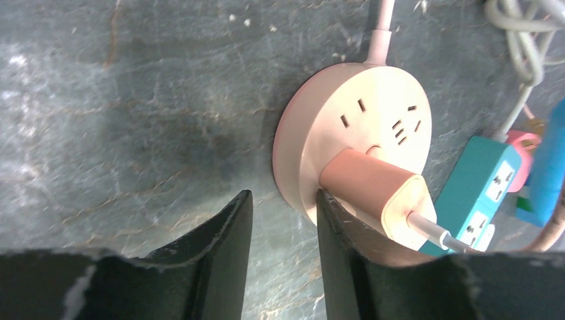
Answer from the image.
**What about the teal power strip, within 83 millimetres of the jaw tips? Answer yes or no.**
no

